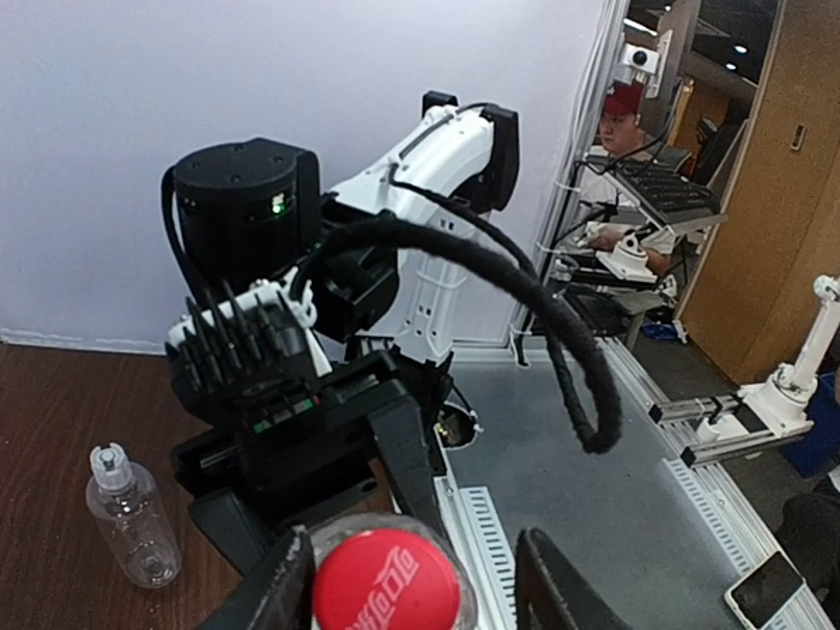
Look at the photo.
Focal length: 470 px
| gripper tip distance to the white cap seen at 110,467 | 13 inches. |
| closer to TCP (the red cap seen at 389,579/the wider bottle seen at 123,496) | The red cap. |
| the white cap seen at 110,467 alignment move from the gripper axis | Left 10 inches, then down 6 inches. |
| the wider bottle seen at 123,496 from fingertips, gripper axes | Left 10 inches, then down 8 inches, then forward 7 inches. |
